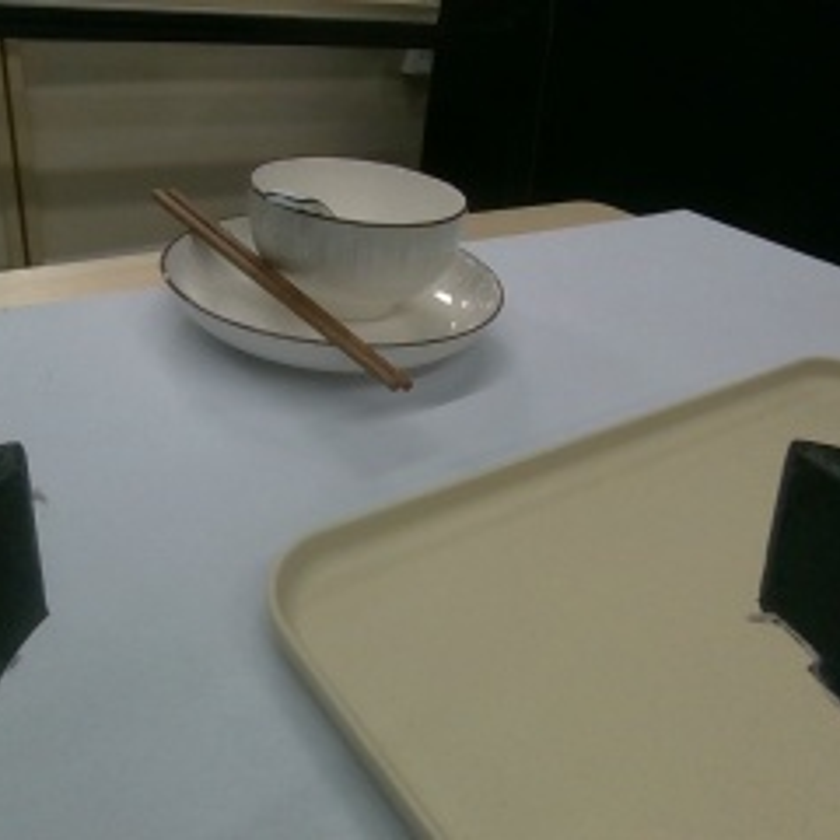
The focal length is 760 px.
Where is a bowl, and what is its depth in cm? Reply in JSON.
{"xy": [358, 201], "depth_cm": 43.0}
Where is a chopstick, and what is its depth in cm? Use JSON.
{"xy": [285, 288], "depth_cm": 36.3}
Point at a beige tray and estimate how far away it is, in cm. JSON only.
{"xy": [565, 691], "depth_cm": 22.3}
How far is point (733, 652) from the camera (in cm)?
24.2
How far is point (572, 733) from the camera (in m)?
0.211
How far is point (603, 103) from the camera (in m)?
1.301
